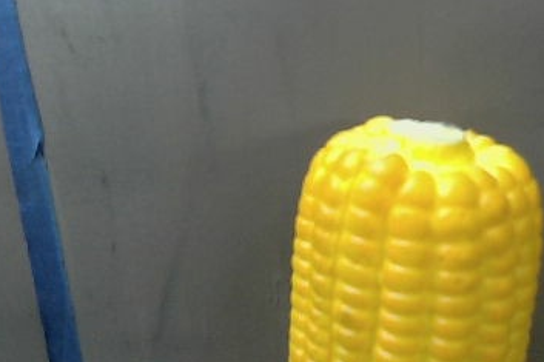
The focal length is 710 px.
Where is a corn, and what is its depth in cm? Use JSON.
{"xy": [416, 248], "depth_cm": 12.4}
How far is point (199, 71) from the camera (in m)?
0.173
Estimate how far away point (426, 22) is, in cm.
16.3
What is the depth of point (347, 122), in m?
0.170
